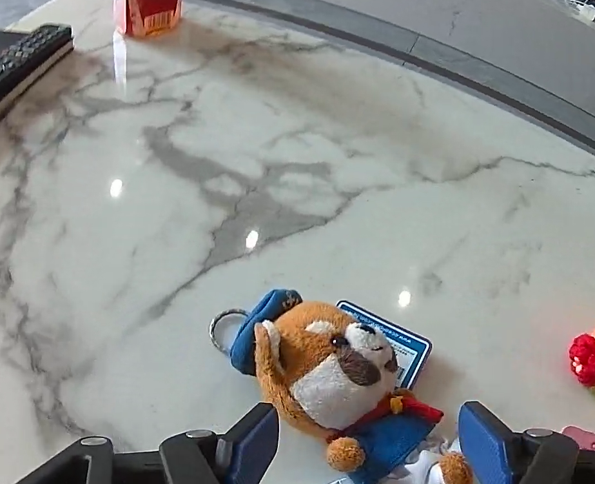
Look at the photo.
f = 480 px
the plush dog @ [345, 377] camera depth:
0.184 metres.
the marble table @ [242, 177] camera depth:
0.322 metres.
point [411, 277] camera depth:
0.289 metres.
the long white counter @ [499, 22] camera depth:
1.323 metres.
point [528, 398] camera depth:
0.245 metres.
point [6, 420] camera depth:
0.194 metres.
